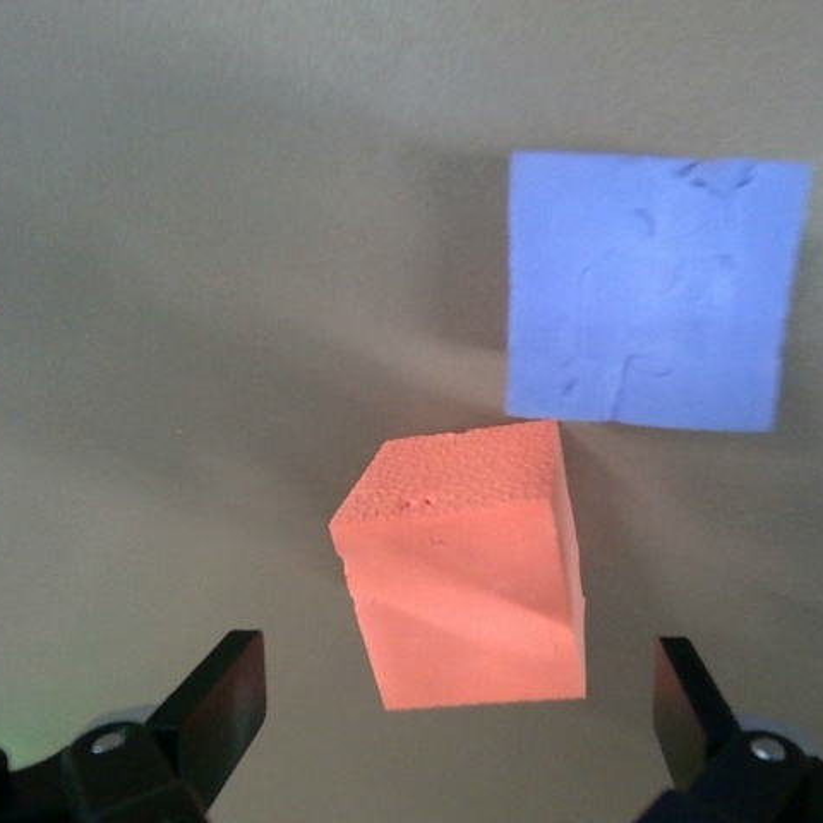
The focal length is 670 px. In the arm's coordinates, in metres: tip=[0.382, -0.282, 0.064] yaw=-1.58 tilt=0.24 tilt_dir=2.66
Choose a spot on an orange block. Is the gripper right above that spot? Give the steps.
Orange block: at (453, 535)
Spot straight below the gripper: (470, 632)
Error right in the picture: about -0.003 m
Error up in the picture: about 0.029 m
Picture right, in the arm's axes = (cos(yaw), sin(yaw)) = (cos(-1.58), sin(-1.58)) = (-0.009, -1.000)
Picture up, in the arm's axes = (-sin(yaw), cos(yaw)) = (1.000, -0.009)
Move = error right * picture right + error up * picture up = -0.003 * (-0.009, -1.000) + 0.029 * (1.000, -0.009) = (0.029, 0.003) m
New position = tip + move = (0.382, -0.282) + (0.029, 0.003) = (0.411, -0.279) m
Distance to move = sqrt(0.029^2 + 0.003^2) = 0.029 m
Lined up (within 0.02 m)? 0.029 >= 0.02, so no
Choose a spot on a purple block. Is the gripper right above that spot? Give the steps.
Purple block: at (652, 264)
Spot straight below the gripper: (470, 632)
Error right in the picture: about 0.044 m
Error up in the picture: about 0.096 m
Picture right, in the arm's axes = (cos(yaw), sin(yaw)) = (cos(-1.58), sin(-1.58)) = (-0.009, -1.000)
Picture up, in the arm's axes = (-sin(yaw), cos(yaw)) = (1.000, -0.009)
Move = error right * picture right + error up * picture up = 0.044 * (-0.009, -1.000) + 0.096 * (1.000, -0.009) = (0.096, -0.045) m
New position = tip + move = (0.382, -0.282) + (0.096, -0.045) = (0.478, -0.327) m
Distance to move = sqrt(0.096^2 + (-0.045)^2) = 0.106 m
Lined up (within 0.02 m)? 0.106 >= 0.02, so no
